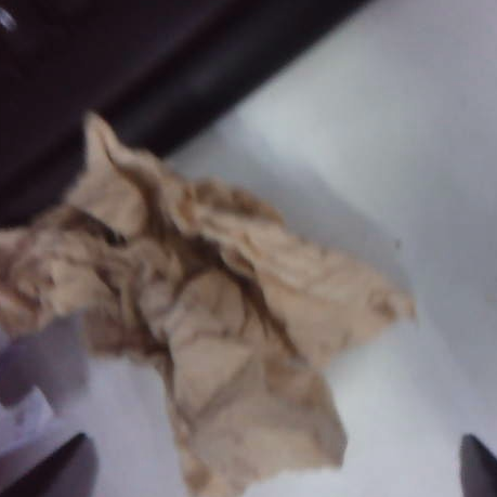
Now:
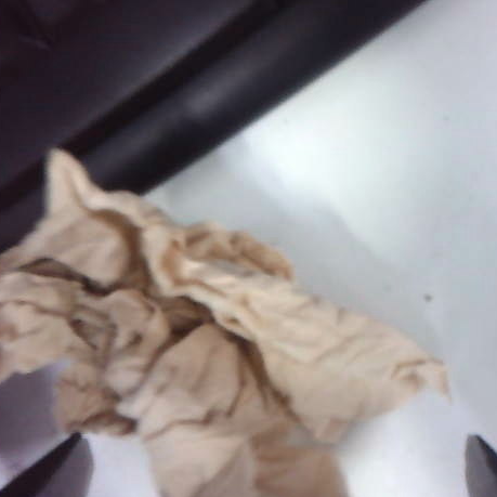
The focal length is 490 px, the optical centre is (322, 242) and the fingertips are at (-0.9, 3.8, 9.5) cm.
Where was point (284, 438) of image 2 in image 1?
[283, 361]
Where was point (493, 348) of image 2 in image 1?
[451, 282]
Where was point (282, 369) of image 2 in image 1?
[278, 297]
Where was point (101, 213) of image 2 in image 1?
[127, 171]
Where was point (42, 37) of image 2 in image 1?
[63, 27]
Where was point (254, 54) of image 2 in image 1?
[243, 39]
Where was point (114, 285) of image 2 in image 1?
[135, 236]
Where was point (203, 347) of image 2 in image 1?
[214, 283]
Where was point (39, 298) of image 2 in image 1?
[71, 252]
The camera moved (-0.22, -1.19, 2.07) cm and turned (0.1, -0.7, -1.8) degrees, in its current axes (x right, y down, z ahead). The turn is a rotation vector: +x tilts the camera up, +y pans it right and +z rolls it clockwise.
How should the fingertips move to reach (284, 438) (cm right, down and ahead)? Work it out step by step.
In image 1: (283, 361)
Lens distortion: small
With the camera's turn undone = (283, 361) rotated by (-0.1, 0.7, 1.8) degrees = (285, 361)
Parallax in y = 361 − 438 = -77 px
Pixels from centre = 361 − 242 = 119 px
Depth = (focal length × move down − pixels from centre × move ahead) / parallax = (490 × (-1.19) − 119 × 2.07) / (-77) = (-583.1 − 246.33) / (-77) = -829.43 / (-77) = 10.8 cm
Right of the camera = (x − centre x) × depth / focal length = (284 − 322) × 10.8 / 490 = -0.8 cm
Down from the camera = (y − centre y) × depth / focal length = (438 − 242) × 10.8 / 490 = 4.3 cm
From the fingertips = (right, down, depth) − fingertips = (-0.8, 4.3, 10.8) − (-0.9, 3.8, 9.5) = (0.1, 0.5, 1.3) cm
Would closing now pinch that exact spot? maybe
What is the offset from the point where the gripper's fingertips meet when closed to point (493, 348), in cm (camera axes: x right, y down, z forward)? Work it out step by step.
In image 1: (451, 282)
Lens distortion: small
With the camera's turn undone = (451, 282) rotated by (-0.1, 0.7, 1.8) degrees = (456, 287)
Parallax in y = 287 − 348 = -61 px
Pixels from centre = 287 − 242 = 45 px
Depth = (focal length × move down − pixels from centre × move ahead) / parallax = (490 × (-1.19) − 45 × 2.07) / (-61) = (-583.1 − 93.15) / (-61) = -676.25 / (-61) = 11.1 cm
Right of the camera = (x − centre x) × depth / focal length = (493 − 322) × 11.1 / 490 = 3.9 cm
Down from the camera = (y − centre y) × depth / focal length = (348 − 242) × 11.1 / 490 = 2.4 cm
From the fingertips = (right, down, depth) − fingertips = (3.9, 2.4, 11.1) − (-0.9, 3.8, 9.5) = (4.8, -1.4, 1.6) cm
Would closing now pinch that exact spot? no
